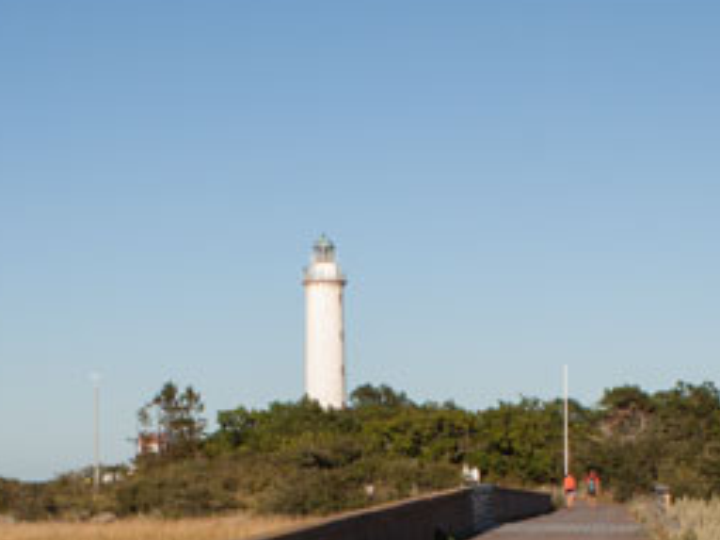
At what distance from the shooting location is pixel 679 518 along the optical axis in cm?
3269

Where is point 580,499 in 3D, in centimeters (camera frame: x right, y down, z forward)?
(917, 955, 6844)

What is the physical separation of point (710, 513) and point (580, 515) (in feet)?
63.3

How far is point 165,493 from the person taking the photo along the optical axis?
74.6 metres

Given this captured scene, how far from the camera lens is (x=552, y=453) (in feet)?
259

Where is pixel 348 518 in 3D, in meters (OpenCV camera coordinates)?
(-0.15, 3.41, 22.64)

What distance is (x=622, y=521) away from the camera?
45.0 m

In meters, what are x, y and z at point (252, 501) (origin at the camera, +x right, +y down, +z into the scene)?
(-4.48, 9.78, 69.96)

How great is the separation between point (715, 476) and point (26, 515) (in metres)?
40.9

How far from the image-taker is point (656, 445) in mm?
77218

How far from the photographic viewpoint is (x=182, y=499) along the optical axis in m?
73.2

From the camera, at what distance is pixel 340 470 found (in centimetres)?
7341

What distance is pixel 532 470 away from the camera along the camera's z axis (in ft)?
256

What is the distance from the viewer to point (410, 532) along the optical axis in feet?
94.8
